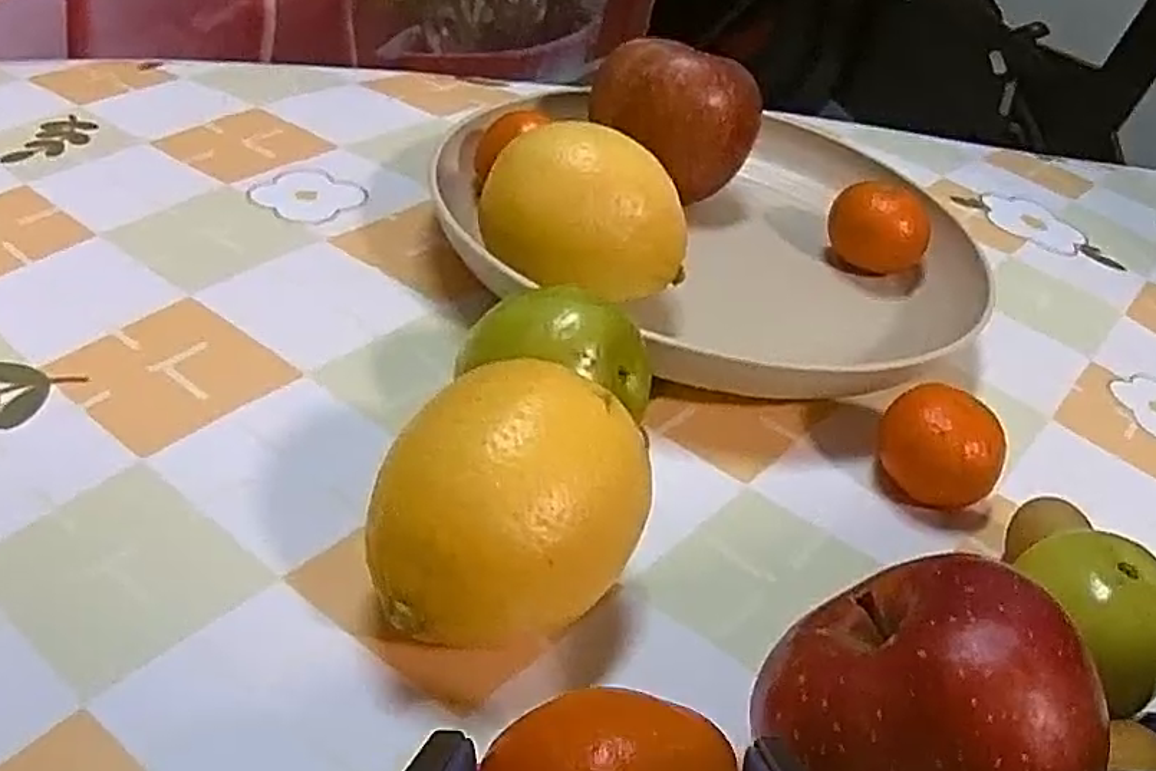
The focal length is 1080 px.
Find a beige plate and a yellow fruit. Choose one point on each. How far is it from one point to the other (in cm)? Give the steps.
Beige plate: at (764, 315), depth ≈ 34.5 cm
Yellow fruit: at (509, 503), depth ≈ 19.9 cm
Difference in the image plane ≈ 9.4 cm
Depth difference = 34.5 - 19.9 = 14.6 cm
Straight-line distance = sqrt(difference in the image plane^2 + depth difference^2) = sqrt(9.4^2 + 14.6^2) = 17.4 cm
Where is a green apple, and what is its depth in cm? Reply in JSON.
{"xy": [1107, 580], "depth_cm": 22.1}
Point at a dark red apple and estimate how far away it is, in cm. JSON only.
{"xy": [948, 685], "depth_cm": 16.9}
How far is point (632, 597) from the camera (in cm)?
25.1
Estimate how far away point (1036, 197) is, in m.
0.494
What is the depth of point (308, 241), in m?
0.340
